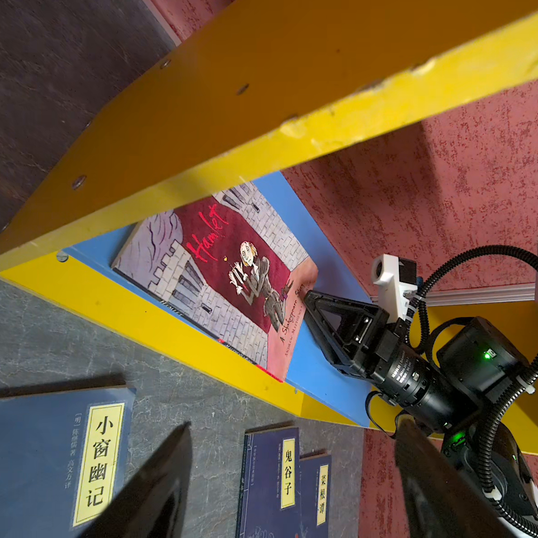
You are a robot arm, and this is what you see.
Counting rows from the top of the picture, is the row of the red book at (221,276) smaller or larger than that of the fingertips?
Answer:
smaller
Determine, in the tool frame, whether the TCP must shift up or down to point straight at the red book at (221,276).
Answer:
down
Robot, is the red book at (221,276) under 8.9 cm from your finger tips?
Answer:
no
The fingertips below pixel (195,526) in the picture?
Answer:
no
